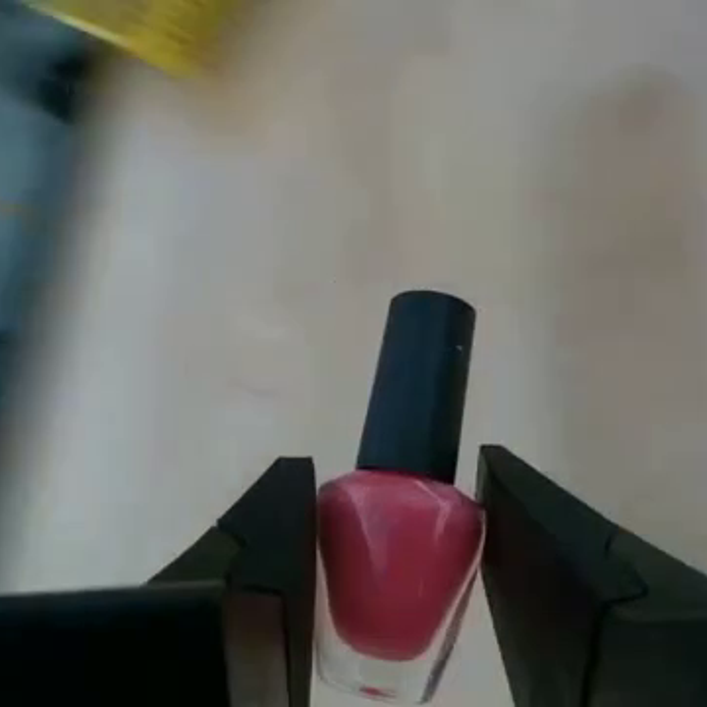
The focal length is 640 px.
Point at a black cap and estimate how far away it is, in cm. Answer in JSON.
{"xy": [411, 431], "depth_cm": 9.7}
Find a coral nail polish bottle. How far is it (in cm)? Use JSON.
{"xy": [399, 521], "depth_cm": 8.9}
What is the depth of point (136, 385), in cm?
27.0
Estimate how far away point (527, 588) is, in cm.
7.6
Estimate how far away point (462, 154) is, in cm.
20.9
